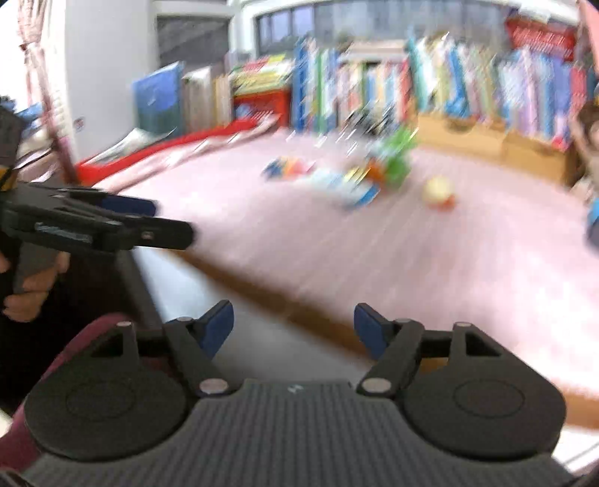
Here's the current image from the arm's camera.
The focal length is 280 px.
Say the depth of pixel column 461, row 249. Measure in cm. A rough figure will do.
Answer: It's about 24 cm away.
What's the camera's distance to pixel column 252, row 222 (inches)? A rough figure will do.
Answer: It's 12 in away.
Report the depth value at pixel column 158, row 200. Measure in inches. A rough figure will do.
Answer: 16 in.
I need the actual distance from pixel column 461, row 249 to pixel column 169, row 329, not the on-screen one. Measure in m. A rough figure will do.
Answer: ~0.26 m
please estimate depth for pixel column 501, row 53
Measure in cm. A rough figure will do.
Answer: Roughly 43 cm.
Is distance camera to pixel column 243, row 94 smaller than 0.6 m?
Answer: no
